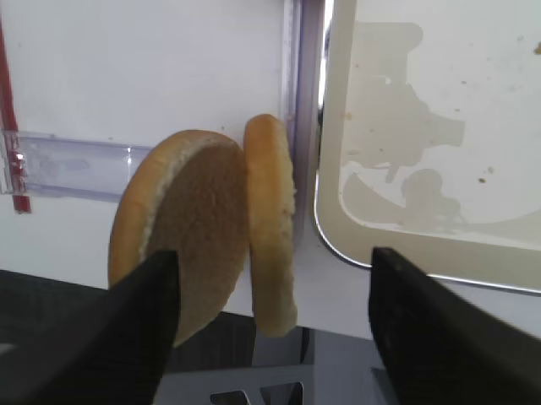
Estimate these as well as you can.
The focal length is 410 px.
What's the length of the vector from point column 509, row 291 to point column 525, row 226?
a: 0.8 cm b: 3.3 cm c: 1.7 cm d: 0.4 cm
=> b
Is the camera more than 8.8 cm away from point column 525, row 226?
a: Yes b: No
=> a
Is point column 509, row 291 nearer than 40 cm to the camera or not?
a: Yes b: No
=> a
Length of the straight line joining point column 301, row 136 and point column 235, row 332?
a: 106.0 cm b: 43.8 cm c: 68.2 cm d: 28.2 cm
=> a
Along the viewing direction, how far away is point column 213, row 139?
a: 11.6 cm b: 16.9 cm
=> b
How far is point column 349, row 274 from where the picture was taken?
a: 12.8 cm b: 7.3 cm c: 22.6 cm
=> c
